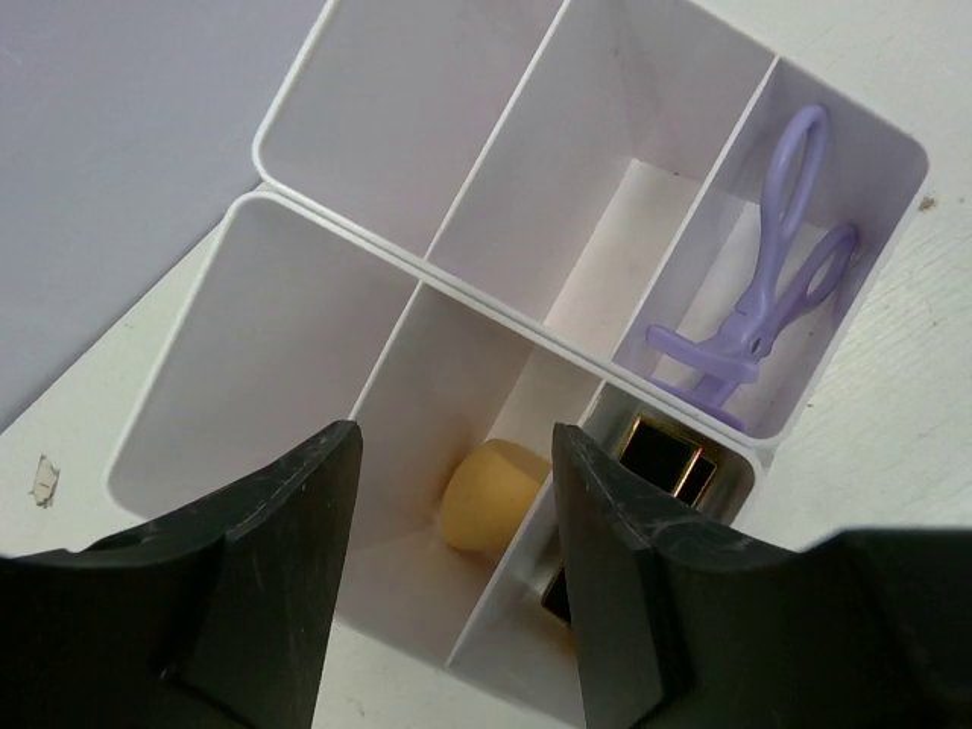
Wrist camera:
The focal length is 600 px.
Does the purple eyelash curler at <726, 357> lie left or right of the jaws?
Right.
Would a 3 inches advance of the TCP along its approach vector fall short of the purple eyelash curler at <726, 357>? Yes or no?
No.
